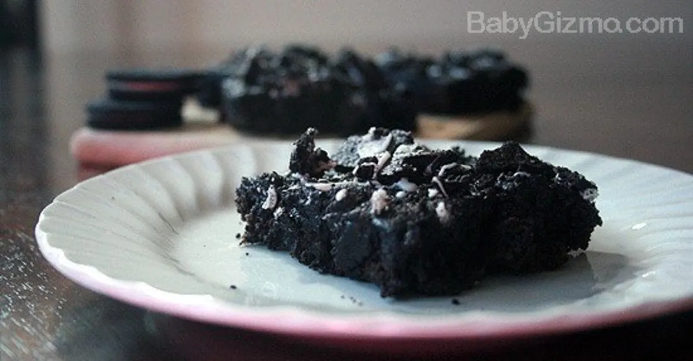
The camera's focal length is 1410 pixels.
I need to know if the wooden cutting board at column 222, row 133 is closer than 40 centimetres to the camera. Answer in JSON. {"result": false}
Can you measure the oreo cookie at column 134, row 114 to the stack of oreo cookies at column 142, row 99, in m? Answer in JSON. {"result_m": 0.015}
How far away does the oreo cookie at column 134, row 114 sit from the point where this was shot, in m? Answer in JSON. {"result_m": 0.634}
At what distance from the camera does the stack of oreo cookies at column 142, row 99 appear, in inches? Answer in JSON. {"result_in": 25.5}
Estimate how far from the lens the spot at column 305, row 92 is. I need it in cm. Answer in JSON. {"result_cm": 62.5}
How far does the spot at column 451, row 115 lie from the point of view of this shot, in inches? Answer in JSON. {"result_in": 26.3}
